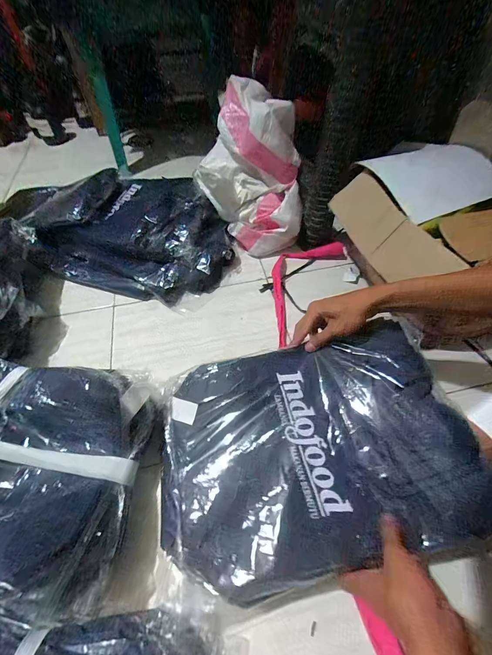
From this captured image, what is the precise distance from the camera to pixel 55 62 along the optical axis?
3.755ft

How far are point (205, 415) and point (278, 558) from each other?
0.211 meters

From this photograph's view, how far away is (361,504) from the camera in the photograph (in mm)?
383

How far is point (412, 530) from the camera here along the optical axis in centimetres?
36.1

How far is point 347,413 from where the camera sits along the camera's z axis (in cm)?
43.8

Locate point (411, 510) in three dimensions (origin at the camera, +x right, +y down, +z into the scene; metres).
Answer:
(0.209, 0.231, 0.369)

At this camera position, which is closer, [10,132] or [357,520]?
[357,520]

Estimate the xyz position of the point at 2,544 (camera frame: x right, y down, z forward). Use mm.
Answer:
(-276, 246, 331)

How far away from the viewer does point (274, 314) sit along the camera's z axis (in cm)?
71.1

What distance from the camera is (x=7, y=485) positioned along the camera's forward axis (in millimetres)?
397

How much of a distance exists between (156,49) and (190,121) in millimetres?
242

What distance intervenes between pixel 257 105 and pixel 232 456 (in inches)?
28.44

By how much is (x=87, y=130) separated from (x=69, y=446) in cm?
150.3

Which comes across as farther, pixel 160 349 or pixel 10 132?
pixel 10 132

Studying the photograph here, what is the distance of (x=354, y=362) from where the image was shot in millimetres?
462

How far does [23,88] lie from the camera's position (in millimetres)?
1223

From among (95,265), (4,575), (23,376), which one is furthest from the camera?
(95,265)

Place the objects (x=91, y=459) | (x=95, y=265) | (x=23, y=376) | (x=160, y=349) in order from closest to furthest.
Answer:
(x=91, y=459) → (x=23, y=376) → (x=160, y=349) → (x=95, y=265)

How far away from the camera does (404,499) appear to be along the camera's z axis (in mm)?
375

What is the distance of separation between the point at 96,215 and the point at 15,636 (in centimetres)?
82.1

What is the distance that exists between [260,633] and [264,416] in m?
0.276

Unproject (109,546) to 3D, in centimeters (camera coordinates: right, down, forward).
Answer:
(-17.4, 28.1, 37.3)

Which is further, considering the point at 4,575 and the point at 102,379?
the point at 102,379
